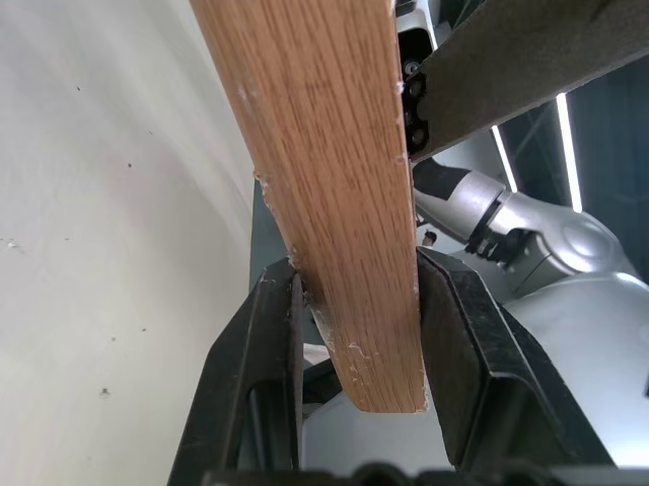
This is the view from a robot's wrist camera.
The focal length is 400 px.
The distance between the camera and the point at (125, 91) comes out to 23.6 centimeters.
The nearer to the camera, of the point at (190, 196) and the point at (135, 357), is the point at (135, 357).
The image puts the point at (137, 247) at a depth of 20.6 centimeters.
The point at (214, 175) is at a depth of 31.9 centimeters.
Looking through the camera, the point at (207, 33) is about 6.7 centimeters away.
Relative to the camera, the point at (351, 62) sits at a depth of 6.6 centimeters.
The distance of the point at (207, 33) from the point at (135, 357) is about 15.8 centimeters.
